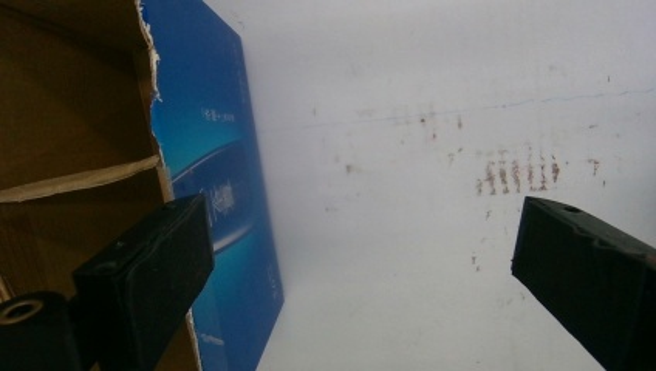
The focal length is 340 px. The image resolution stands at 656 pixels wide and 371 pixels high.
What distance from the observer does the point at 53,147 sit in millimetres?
201

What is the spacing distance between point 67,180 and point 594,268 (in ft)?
0.646

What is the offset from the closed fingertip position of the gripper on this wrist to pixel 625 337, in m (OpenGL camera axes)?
(0.043, -0.019, 0.054)

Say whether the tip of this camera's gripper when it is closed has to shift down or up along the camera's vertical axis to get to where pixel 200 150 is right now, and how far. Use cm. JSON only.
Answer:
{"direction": "up", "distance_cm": 2.6}

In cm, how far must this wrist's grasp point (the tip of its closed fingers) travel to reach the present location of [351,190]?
19.3

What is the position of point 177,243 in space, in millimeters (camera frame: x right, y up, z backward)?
(-35, -13, -77)

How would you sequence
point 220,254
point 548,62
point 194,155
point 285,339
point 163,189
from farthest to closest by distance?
point 285,339
point 548,62
point 220,254
point 194,155
point 163,189

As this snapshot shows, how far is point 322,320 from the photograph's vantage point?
1.088ft

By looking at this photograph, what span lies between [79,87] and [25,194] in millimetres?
111

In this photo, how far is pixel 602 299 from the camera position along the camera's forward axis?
63 mm

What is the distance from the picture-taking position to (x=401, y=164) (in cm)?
29.9

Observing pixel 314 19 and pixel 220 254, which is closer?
pixel 220 254

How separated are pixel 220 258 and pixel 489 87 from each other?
251mm

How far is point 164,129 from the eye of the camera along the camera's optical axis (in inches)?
5.67

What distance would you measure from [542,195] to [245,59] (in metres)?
0.288

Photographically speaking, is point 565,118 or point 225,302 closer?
point 225,302

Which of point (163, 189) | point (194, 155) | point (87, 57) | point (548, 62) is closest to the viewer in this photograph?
point (163, 189)

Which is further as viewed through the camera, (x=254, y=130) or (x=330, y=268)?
(x=330, y=268)

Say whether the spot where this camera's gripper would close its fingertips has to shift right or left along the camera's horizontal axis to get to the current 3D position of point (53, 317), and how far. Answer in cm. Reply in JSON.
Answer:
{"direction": "left", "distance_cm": 5.2}

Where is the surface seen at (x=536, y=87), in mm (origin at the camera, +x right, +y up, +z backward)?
(175, 83, -281)

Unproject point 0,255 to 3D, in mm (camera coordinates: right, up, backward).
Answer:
(-160, -34, -163)

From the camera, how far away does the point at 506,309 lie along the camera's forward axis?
318 millimetres

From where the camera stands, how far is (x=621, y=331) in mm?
60

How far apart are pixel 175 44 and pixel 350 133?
6.50 inches

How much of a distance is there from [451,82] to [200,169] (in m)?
0.217

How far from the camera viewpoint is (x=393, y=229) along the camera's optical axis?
31.0 cm

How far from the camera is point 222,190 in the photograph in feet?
0.665
